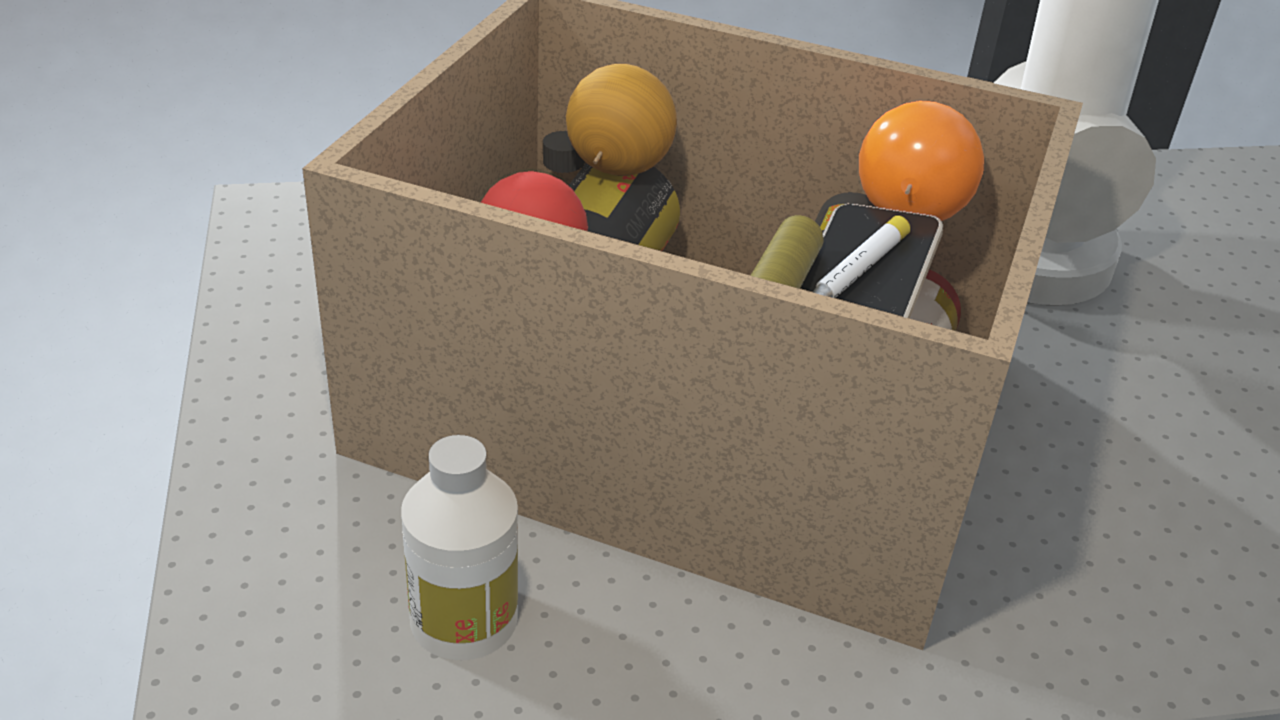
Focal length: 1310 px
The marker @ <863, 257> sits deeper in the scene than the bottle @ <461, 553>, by 111 millimeters.
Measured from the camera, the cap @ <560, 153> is 947 millimeters away.
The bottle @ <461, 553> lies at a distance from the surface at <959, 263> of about 447 millimeters.
